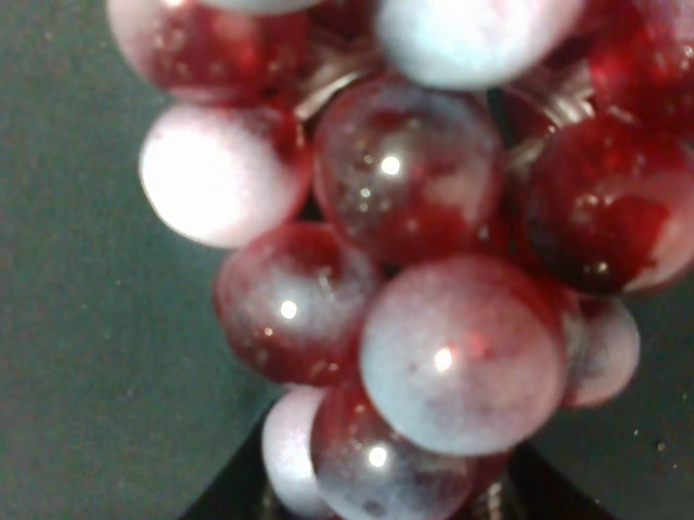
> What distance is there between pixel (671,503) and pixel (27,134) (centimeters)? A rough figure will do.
approx. 15 cm
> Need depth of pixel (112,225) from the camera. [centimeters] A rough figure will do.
approx. 11 cm
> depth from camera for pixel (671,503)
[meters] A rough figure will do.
approx. 0.14 m
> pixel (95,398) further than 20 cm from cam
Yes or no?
no
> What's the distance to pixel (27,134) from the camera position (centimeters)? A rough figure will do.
approx. 11 cm
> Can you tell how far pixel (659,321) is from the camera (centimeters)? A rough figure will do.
approx. 13 cm
